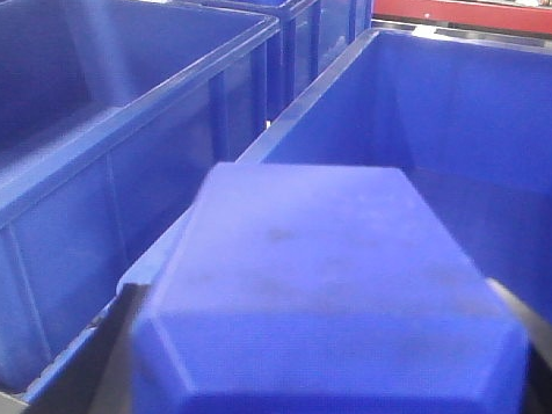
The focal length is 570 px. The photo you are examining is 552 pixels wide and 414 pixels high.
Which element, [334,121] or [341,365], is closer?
[341,365]

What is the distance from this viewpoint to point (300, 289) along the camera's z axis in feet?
0.243

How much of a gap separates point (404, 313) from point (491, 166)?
62.7 centimetres

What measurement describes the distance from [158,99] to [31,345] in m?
0.216

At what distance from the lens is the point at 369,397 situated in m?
0.062

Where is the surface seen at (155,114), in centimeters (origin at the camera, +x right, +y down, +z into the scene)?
(-10.2, -8.0, 48.7)

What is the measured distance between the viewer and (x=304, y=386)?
6.3 cm

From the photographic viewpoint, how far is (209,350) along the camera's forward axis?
6.6cm

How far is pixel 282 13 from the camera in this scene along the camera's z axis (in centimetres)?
70.1

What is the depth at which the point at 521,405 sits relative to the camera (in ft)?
0.270

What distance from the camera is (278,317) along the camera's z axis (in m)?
0.069

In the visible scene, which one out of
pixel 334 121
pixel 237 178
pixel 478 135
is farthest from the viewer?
pixel 478 135

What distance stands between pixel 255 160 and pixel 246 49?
25.3 cm

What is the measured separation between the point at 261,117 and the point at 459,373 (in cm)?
64.3

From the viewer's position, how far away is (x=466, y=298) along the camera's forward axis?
7.3cm

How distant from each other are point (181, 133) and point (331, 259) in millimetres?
475

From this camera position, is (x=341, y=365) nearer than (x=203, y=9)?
Yes

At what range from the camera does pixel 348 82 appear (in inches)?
22.00

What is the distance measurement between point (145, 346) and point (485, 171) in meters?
0.644

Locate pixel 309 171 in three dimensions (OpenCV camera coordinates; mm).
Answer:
(7, -7, 111)

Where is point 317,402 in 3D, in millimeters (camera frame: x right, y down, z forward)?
(4, 21, 63)

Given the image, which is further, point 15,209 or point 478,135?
point 478,135

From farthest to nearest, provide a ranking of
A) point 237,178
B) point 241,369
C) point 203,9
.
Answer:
point 203,9
point 237,178
point 241,369
